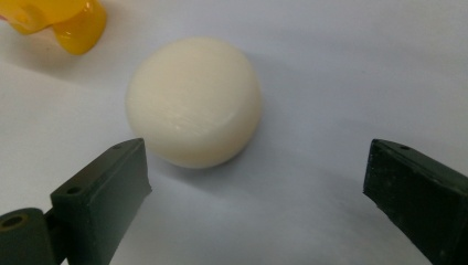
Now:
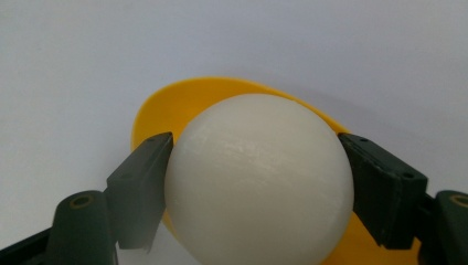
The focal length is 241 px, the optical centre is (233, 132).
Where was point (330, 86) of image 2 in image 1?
out of view
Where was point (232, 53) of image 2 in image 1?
out of view
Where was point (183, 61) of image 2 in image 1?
out of view
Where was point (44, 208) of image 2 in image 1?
out of view
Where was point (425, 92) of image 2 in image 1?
out of view
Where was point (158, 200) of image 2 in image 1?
on the gripper
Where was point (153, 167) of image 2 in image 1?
on the gripper
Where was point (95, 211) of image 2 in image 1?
on the gripper
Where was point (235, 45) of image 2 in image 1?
out of view
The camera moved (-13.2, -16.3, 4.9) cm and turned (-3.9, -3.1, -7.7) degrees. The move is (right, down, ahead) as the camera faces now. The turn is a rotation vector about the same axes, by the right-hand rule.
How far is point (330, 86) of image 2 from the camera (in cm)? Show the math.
In image 1: out of view, so can't triangulate
Depth by eye ≈ 16.5 cm
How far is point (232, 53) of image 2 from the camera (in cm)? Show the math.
In image 1: out of view, so can't triangulate
Depth by eye ≈ 18.5 cm
